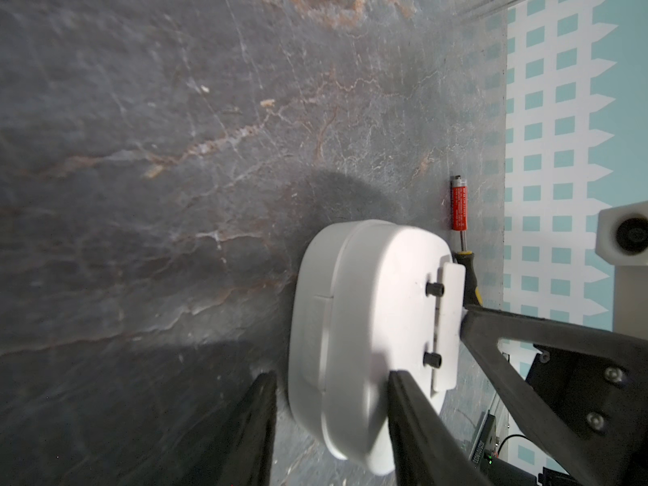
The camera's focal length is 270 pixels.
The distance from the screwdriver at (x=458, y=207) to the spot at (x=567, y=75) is 50.1cm.
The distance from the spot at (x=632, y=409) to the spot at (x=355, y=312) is 14.3cm.
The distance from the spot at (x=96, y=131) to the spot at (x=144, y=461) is 8.2cm.
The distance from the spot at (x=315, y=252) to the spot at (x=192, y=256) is 4.8cm.
